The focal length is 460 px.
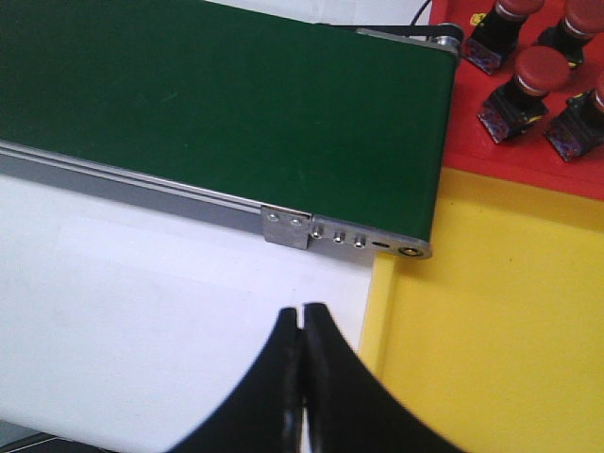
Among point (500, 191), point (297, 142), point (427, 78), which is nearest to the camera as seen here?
point (297, 142)

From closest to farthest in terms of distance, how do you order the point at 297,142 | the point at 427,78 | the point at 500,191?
the point at 297,142, the point at 427,78, the point at 500,191

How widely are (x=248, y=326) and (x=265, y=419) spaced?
0.275 metres

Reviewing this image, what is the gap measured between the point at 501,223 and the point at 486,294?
2.36 inches

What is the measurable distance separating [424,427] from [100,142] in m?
0.294

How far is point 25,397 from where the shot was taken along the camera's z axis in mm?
318

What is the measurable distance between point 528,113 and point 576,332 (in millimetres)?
164

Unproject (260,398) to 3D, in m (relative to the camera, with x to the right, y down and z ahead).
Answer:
(-0.006, 0.029, 0.074)

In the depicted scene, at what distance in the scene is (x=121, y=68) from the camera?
1.080ft

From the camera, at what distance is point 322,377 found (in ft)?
0.266

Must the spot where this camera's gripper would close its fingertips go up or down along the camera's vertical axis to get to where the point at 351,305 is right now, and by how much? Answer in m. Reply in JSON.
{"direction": "down", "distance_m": 0.034}

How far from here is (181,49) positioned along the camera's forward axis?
1.104 feet

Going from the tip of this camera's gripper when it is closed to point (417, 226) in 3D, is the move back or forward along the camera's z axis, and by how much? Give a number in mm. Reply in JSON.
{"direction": "forward", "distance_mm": 174}

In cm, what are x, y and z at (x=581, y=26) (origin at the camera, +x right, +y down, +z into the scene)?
(21.1, -14.1, 34.9)

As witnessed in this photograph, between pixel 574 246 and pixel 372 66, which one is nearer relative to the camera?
pixel 372 66

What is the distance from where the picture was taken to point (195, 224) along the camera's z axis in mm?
364

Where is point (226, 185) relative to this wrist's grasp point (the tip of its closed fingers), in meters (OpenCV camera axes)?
(-0.049, -0.051, 0.182)

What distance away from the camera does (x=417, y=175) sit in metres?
0.304

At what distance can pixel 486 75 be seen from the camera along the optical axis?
1.369 feet

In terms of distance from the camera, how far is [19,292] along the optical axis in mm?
342

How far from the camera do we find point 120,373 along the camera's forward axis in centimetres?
32.4

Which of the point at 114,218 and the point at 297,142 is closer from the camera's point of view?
the point at 297,142

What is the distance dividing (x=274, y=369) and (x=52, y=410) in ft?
0.990

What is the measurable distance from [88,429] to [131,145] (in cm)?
19.1

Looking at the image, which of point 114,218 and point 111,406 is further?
point 114,218

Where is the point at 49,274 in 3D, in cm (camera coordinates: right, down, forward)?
(-18.5, 4.3, 34.8)

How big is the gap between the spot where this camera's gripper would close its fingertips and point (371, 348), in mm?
204
